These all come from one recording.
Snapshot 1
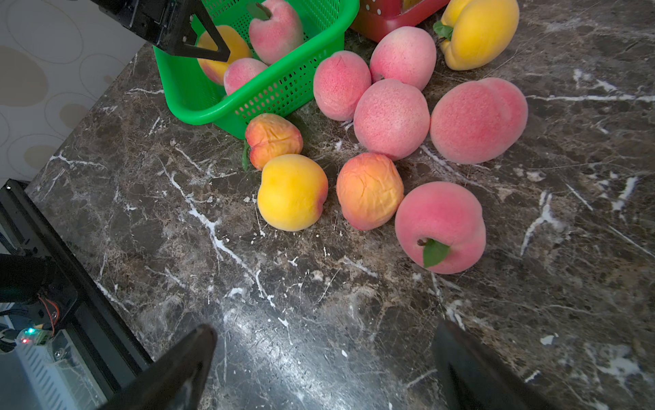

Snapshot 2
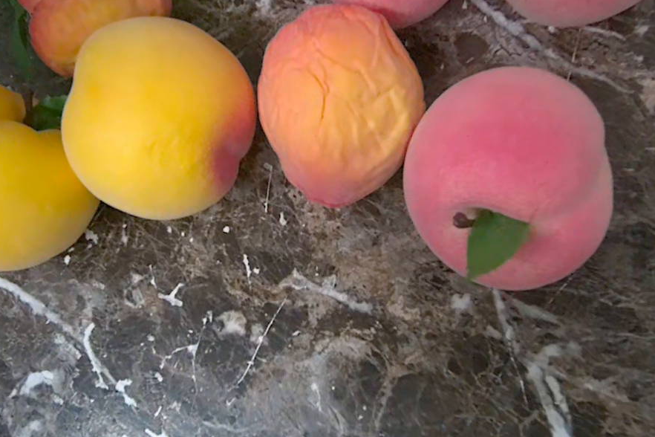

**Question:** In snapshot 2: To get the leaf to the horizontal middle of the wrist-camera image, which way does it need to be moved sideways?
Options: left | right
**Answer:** left

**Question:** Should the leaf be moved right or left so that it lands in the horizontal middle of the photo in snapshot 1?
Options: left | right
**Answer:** left

